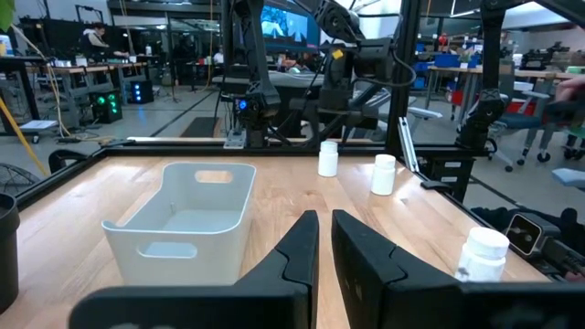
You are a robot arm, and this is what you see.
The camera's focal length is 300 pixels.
Suppose the lens faces south horizontally: is the bottle at <482, 260> more to the east or west of the image centre?
west
To slide the basket at <199, 214> away from the centre of the photo, which side of it should I push, right or left?
right
With the camera turning rightward, would whatever is at the centre of the current view leave the shot earlier or later than the white cap at <488, 242>?
earlier
